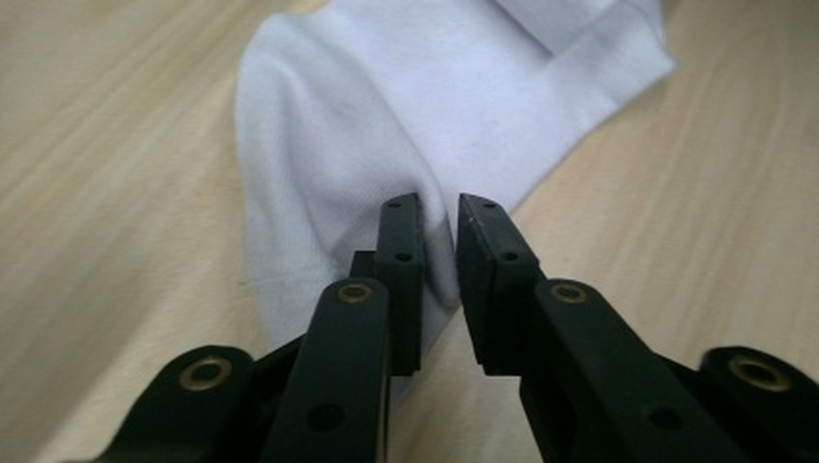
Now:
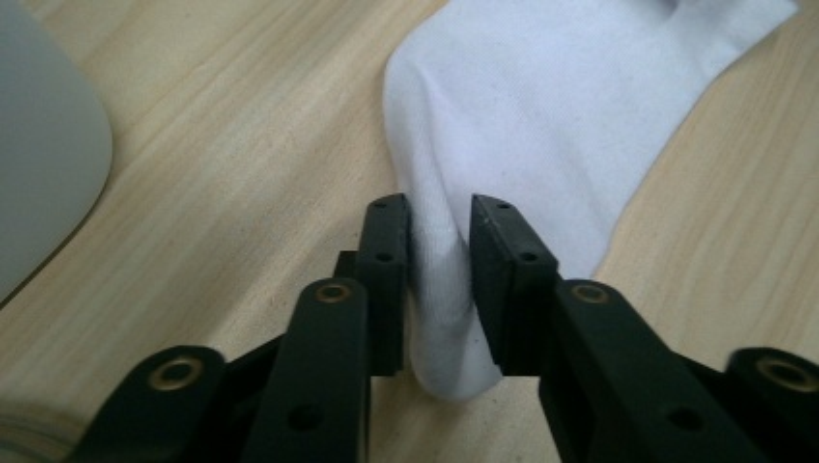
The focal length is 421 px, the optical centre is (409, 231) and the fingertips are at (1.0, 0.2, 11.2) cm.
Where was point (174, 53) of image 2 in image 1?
[35, 96]
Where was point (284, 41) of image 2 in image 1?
[162, 77]
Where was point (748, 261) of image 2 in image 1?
[663, 281]
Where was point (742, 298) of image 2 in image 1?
[659, 319]
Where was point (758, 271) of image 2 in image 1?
[673, 290]
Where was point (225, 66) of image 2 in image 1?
[93, 108]
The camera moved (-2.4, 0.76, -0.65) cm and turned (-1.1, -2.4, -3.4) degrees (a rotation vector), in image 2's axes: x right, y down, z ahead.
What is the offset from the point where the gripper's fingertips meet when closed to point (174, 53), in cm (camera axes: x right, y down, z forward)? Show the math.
Same point in image 1: (35, 96)
Lens distortion: small
Without the rotation = (35, 96) rotated by (1.1, 2.4, 3.4) degrees = (72, 71)
Parallax in x = 72 - 174 = -102 px
Pixels from centre = 72 - 409 = -337 px
Depth = (focal length * move right - pixels from centre * move ahead) / parallax = (421 * (-2.4) - (-337) * (-0.65)) / (-102) = (-1010.4 - 219.05) / (-102) = -1229.45 / (-102) = 12.1 cm
Right of the camera = (x - centre x) * depth / focal length = (174 - 409) * 12.1 / 421 = -6.8 cm
Down from the camera = (y - centre y) * depth / focal length = (53 - 231) * 12.1 / 421 = -5.1 cm
From the fingertips = (right, down, depth) - fingertips = (-6.8, -5.1, 12.1) - (1.0, 0.2, 11.2) = (-7.8, -5.3, 0.9) cm
If I closed now, would that point be between the fingertips? no
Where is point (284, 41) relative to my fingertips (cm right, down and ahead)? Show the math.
Same point in image 1: (162, 77)
Lens distortion: small
Without the rotation = (162, 77) rotated by (1.1, 2.4, 3.4) degrees = (193, 58)
Parallax in x = 193 - 284 = -91 px
Pixels from centre = 193 - 409 = -216 px
Depth = (focal length * move right - pixels from centre * move ahead) / parallax = (421 * (-2.4) - (-216) * (-0.65)) / (-91) = (-1010.4 - 140.4) / (-91) = -1150.8 / (-91) = 12.6 cm
Right of the camera = (x - centre x) * depth / focal length = (284 - 409) * 12.6 / 421 = -3.7 cm
Down from the camera = (y - centre y) * depth / focal length = (41 - 231) * 12.6 / 421 = -5.7 cm
From the fingertips = (right, down, depth) - fingertips = (-3.7, -5.7, 12.6) - (1.0, 0.2, 11.2) = (-4.7, -5.9, 1.4) cm
If I closed now, would that point be between the fingertips? no
